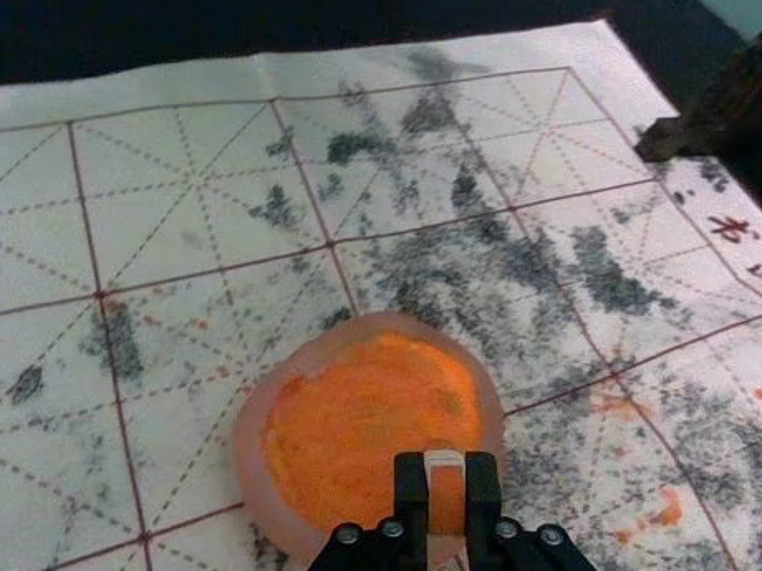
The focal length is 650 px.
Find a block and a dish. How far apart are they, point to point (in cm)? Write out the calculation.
Block: pixel (446, 502), depth ≈ 14.8 cm
Dish: pixel (371, 421), depth ≈ 24.0 cm
Offset in the image plane ≈ 2.3 cm
Depth offset = 24.0 - 14.8 = 9.2 cm
Total distance = sqrt(offset in the image plane^2 + depth offset^2) = sqrt(2.3^2 + 9.2^2) = 9.5 cm
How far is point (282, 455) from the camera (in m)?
0.225
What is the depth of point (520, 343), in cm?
28.9
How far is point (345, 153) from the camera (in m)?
0.337
